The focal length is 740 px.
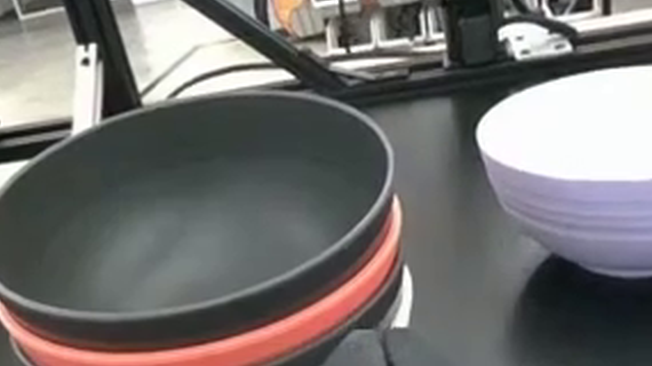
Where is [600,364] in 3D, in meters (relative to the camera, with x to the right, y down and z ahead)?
(0.116, 0.077, 0.313)

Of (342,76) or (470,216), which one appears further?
(342,76)

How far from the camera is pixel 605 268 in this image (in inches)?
14.05

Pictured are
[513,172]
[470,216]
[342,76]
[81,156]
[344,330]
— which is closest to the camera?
[344,330]

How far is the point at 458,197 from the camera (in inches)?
18.93

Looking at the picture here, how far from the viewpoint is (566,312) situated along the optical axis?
0.351m

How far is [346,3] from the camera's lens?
7.291 ft

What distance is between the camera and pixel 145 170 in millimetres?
313

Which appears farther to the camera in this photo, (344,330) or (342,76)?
(342,76)

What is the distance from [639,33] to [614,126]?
0.301 metres

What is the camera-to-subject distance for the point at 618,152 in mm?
427

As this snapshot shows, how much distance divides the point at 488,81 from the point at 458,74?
27 millimetres

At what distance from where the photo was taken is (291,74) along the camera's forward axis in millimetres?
712

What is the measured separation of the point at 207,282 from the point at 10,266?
8.3 cm

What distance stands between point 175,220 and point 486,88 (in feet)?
1.349

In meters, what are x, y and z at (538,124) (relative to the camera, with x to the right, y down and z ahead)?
(0.120, -0.032, 0.426)

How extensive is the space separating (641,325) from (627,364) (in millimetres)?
28

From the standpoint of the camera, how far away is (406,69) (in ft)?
2.329

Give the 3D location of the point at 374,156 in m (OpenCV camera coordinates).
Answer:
(0.017, -0.009, 0.273)

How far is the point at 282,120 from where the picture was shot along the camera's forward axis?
1.021 feet

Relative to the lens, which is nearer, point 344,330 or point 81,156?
point 344,330

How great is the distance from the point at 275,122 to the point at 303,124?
13 millimetres

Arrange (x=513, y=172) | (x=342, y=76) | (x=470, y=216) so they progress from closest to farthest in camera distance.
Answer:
(x=513, y=172)
(x=470, y=216)
(x=342, y=76)
